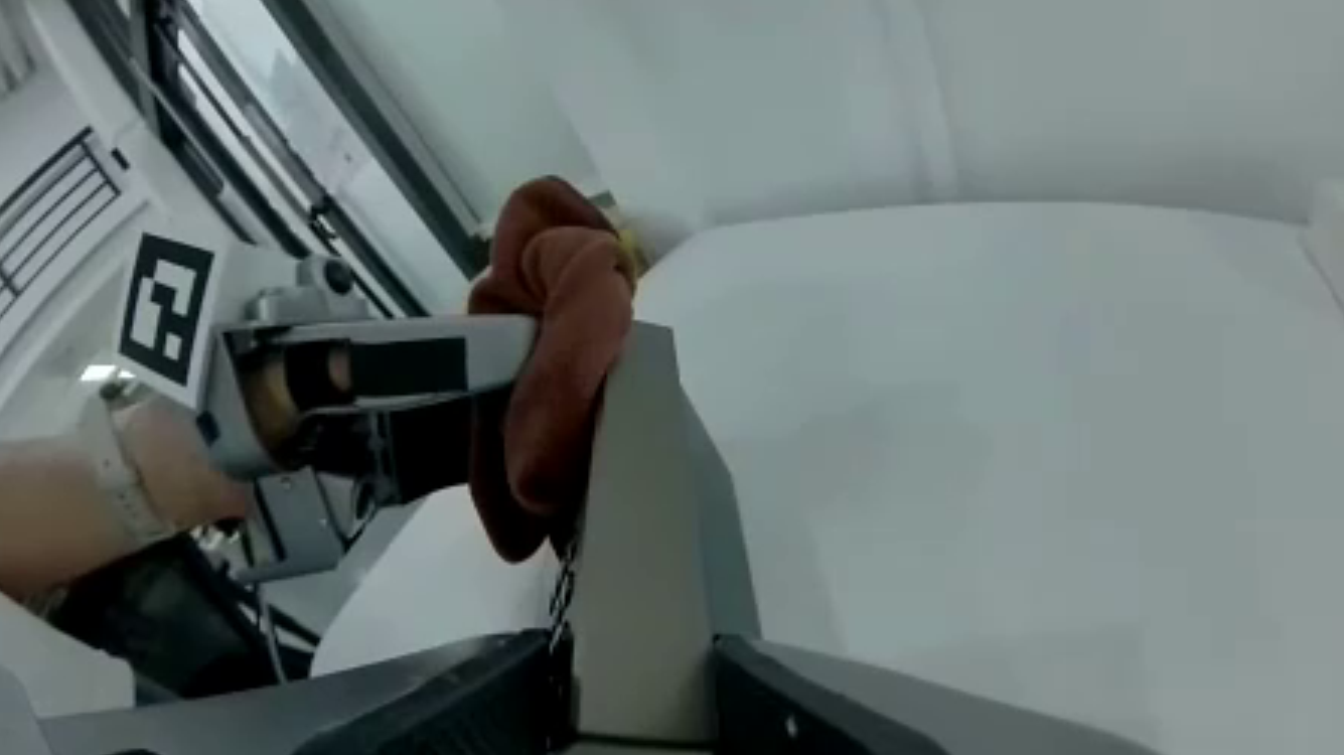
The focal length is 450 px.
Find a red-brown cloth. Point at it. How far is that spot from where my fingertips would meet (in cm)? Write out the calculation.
Where the fingertips would meet: pixel (597, 630), depth ≈ 10.7 cm
Red-brown cloth: pixel (563, 270), depth ≈ 16.0 cm
Forward = object depth - fingertip depth = 16.0 - 10.7 = 5.3 cm
Right of the fingertips ≈ -1.5 cm
Down from the fingertips ≈ -10.6 cm
Total distance = sqrt(forward^2 + right^2 + down^2) = sqrt(5.3^2 + (-1.5)^2 + (-10.6)^2) = 11.9 cm
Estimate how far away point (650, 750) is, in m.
0.08
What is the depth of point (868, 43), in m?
0.29
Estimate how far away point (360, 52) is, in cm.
96.4
